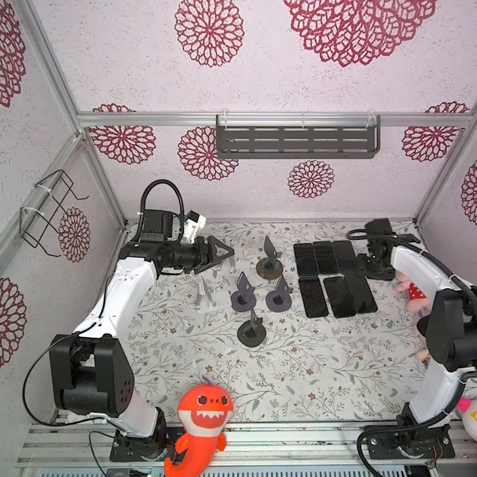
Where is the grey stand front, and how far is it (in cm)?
(247, 335), 92.3 cm
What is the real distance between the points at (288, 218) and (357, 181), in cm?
29.6
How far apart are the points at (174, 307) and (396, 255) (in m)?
0.672
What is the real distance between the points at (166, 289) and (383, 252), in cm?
68.3
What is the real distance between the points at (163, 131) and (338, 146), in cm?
54.7
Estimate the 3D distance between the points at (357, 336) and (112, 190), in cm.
98.6
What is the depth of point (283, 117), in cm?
94.1
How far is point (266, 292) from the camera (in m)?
1.033
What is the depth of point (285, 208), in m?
1.250
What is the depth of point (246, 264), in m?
1.099
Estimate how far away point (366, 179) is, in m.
1.154
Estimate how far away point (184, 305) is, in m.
1.002
